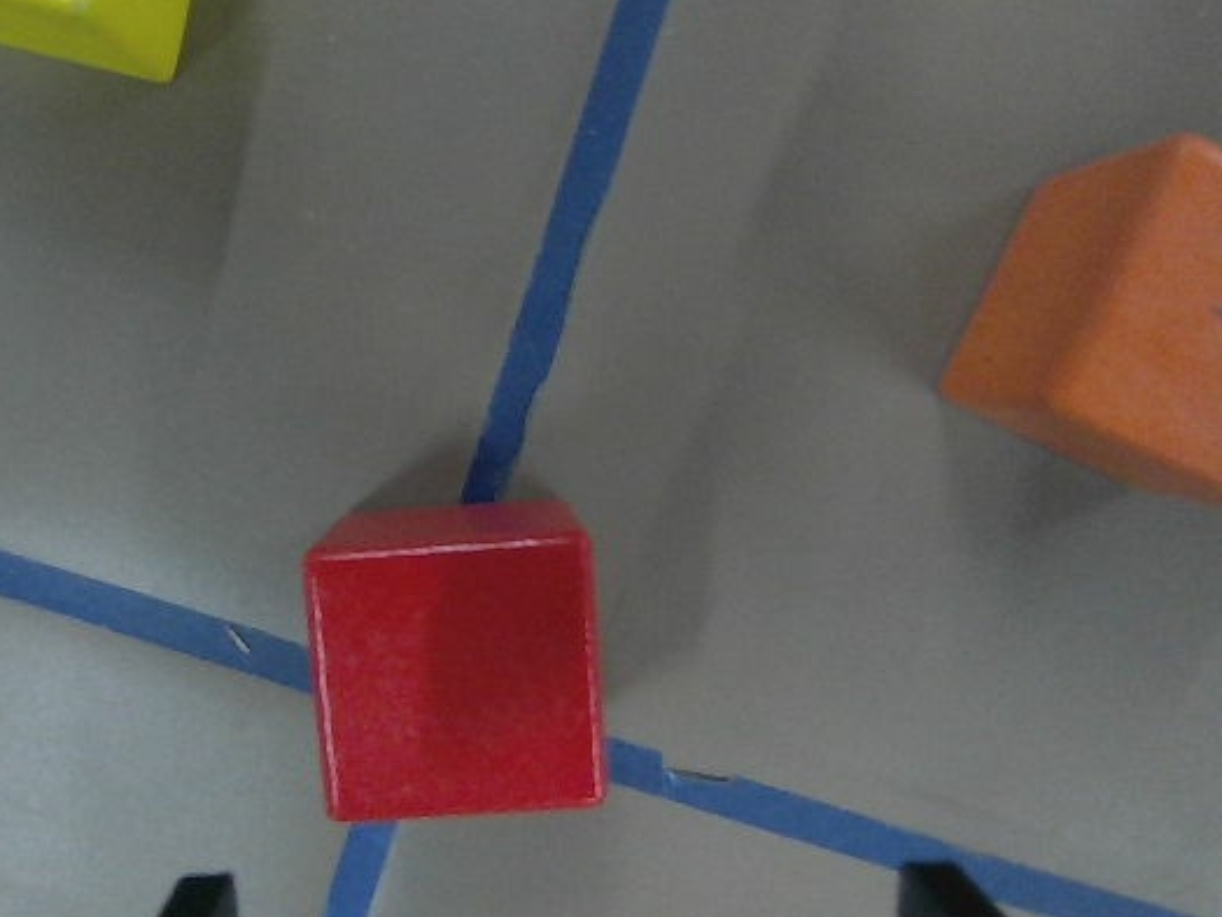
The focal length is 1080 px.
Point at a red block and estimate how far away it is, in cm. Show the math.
Position in the image: (453, 612)
Endpoints: (314, 670), (598, 651)
Size in pixels = √((598 − 314)² + (670 − 651)²) = 285 px
Actual size ≈ 4.8 cm
Depth = focal length × actual size / size in pixels = 1080 × 4.8 / 285 = 18.2 cm
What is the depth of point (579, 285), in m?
0.224
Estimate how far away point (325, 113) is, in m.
0.221
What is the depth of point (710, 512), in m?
0.229
